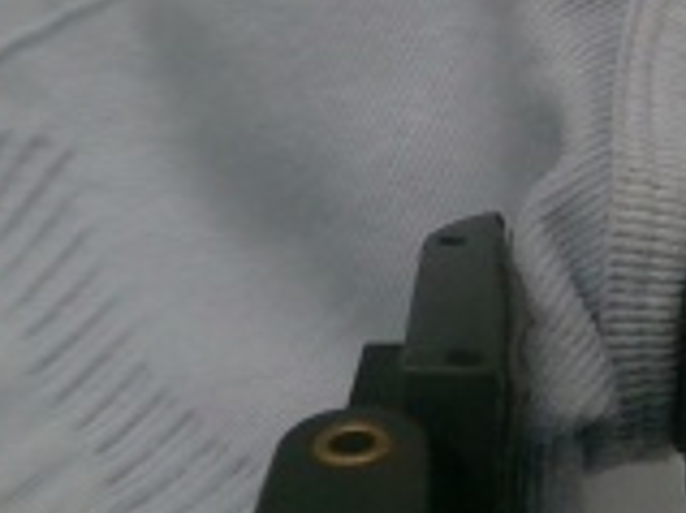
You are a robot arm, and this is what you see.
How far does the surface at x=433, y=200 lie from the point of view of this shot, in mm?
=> 147 mm
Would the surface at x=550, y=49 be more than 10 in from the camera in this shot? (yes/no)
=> no
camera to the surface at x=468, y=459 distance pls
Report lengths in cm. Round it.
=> 7 cm
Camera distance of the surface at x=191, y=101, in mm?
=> 186 mm
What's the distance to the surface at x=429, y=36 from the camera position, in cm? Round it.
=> 17 cm
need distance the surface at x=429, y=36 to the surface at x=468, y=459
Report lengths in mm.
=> 108 mm
